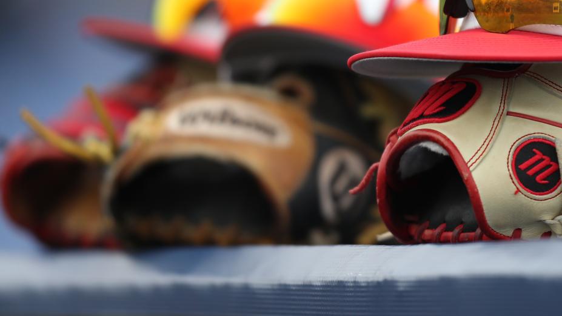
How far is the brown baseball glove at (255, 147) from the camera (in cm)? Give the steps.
Edge pixels: (114, 160), (379, 156)
Physical size ≈ 17.1 cm
Apparent size = √((379 - 114)² + (160 - 156)²) = 265 px
Focal length ≈ 10040 px
Depth = focal length × physical size / apparent size = 10040 × 17.1 / 265 = 647.9 cm
